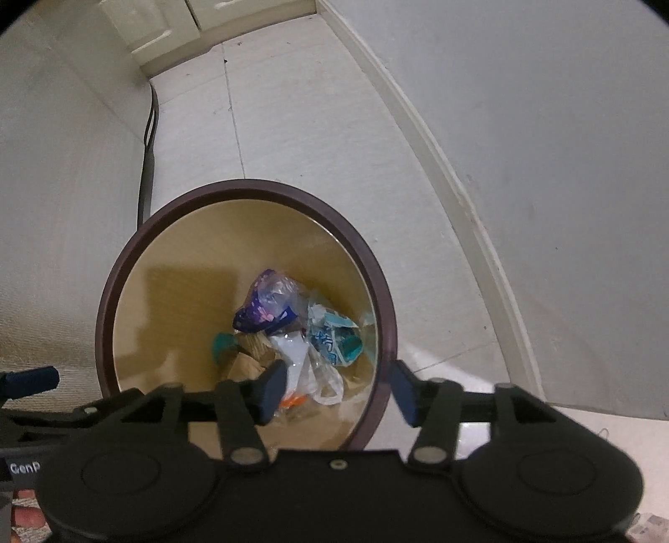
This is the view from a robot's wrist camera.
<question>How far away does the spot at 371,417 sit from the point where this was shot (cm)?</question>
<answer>18 centimetres, roughly.</answer>
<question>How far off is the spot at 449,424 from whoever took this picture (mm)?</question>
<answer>It's about 67 millimetres away.</answer>
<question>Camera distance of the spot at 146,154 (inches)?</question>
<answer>Its depth is about 21 inches.</answer>
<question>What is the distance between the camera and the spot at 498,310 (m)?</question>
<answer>Roughly 0.41 metres.</answer>
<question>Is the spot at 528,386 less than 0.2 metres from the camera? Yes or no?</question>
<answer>No.</answer>
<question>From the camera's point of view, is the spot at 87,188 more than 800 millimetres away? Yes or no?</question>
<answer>No.</answer>
